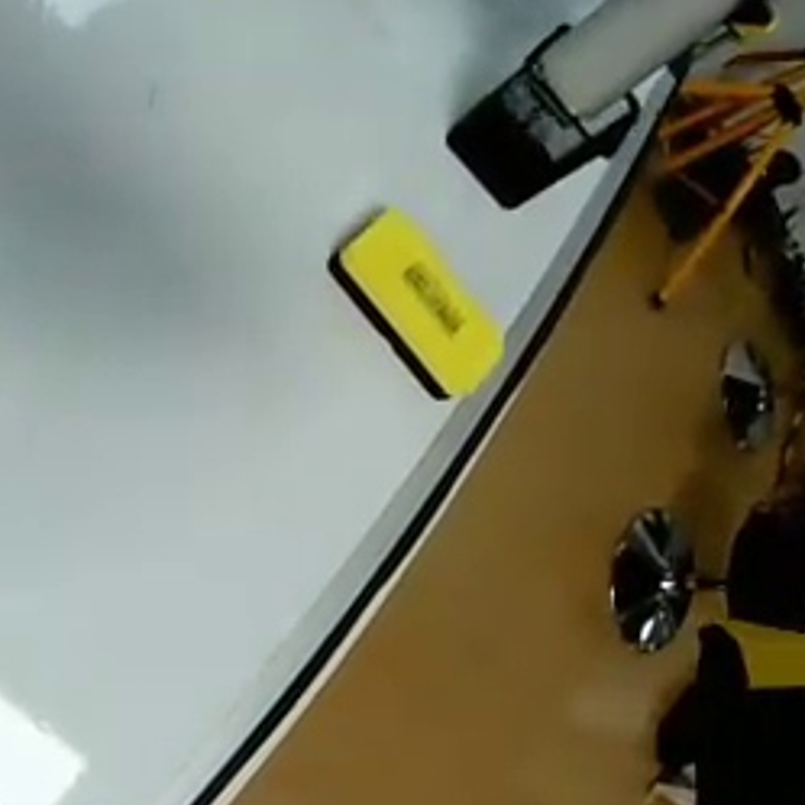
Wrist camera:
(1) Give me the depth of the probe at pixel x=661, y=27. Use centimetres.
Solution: approx. 30.2 centimetres
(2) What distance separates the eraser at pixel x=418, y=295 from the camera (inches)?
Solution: approx. 15.0 inches
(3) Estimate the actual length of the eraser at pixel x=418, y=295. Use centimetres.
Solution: approx. 11.3 centimetres
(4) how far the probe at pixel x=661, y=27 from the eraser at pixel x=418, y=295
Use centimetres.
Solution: approx. 20.5 centimetres
